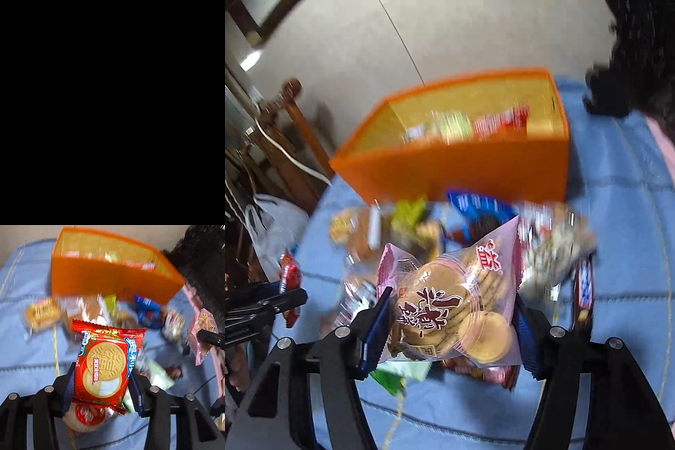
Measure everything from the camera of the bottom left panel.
**Question:** depth from camera for the blue tablecloth @ 11,355
Use centimetres. A rough figure will do.
**Answer:** 17cm

**Question:** Depth check: which is nearer the camera, the orange box @ 108,281 or the red cracker packet @ 105,363?
**Answer:** The red cracker packet

**Question:** Next: depth of the spot at pixel 166,297 minus depth of the spot at pixel 86,293. Use centimetres. A rough figure will do.
**Answer:** 7cm

**Question:** Determine whether the spot at pixel 98,281 or the spot at pixel 21,402 is closer to the camera.
**Answer:** The spot at pixel 21,402

**Question:** Work out how far the spot at pixel 135,357 is from the camera's viewpoint. Use centimetres. A rough figure will do.
**Answer:** 10cm

**Question:** What's the range from the camera to the spot at pixel 172,423? Use centimetres. A rough figure will do.
**Answer:** 22cm

